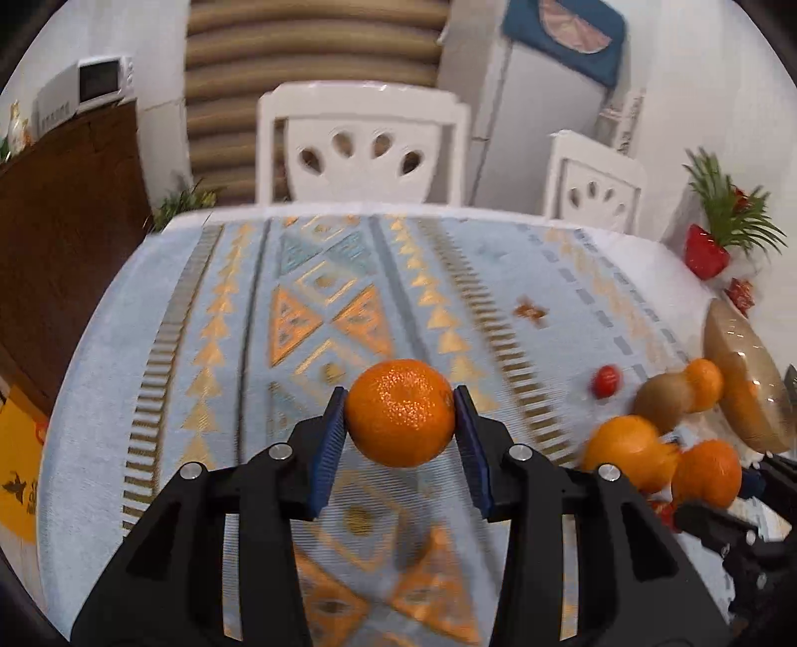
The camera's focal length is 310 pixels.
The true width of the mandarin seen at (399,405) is 39 millimeters.
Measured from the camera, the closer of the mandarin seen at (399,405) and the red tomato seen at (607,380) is the mandarin.
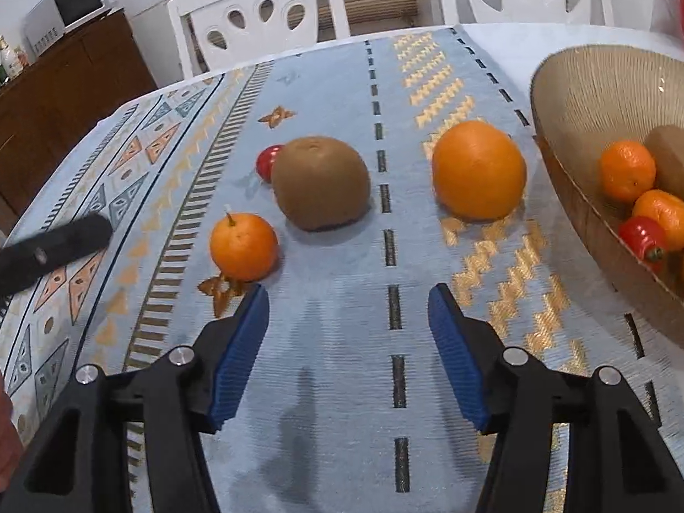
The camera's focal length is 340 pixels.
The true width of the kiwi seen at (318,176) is 57 millimeters.
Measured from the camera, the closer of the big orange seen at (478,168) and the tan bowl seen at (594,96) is the big orange.
